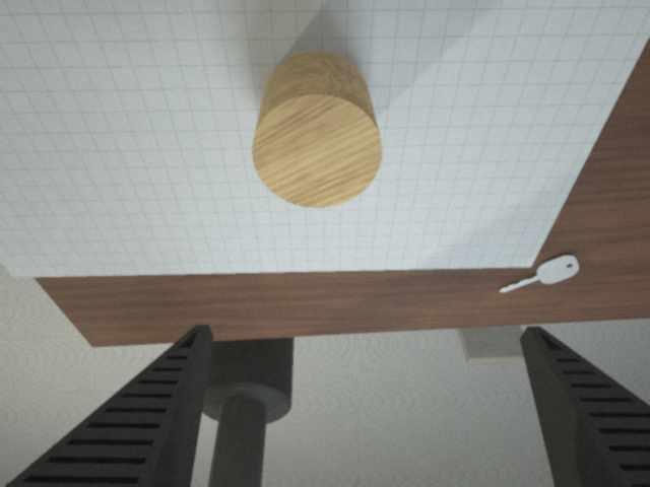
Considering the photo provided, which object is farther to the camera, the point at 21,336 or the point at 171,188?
the point at 21,336

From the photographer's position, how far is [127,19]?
17.0 cm

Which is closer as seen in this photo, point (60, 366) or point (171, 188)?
point (171, 188)

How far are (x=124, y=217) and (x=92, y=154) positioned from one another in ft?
0.144

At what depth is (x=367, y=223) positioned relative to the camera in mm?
253

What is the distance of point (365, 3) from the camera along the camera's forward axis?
168 millimetres

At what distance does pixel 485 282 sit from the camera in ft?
0.969

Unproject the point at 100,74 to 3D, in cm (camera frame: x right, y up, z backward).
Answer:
(-10.4, 7.8, -18.6)

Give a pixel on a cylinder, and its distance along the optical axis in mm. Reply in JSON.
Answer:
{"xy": [316, 132], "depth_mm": 158}

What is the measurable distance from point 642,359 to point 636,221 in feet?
7.835

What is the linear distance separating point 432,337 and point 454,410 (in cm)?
84.8

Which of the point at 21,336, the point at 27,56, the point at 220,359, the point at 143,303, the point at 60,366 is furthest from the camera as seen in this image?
the point at 60,366

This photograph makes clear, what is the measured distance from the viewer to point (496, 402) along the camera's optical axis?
2373mm

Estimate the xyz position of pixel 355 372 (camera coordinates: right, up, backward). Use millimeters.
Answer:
(161, -674, -2093)

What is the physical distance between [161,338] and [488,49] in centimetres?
30.9

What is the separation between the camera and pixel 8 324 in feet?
5.683

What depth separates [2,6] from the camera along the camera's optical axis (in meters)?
0.166

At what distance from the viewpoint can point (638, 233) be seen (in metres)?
0.265

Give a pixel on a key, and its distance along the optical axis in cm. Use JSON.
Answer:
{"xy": [548, 271], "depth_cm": 28.4}
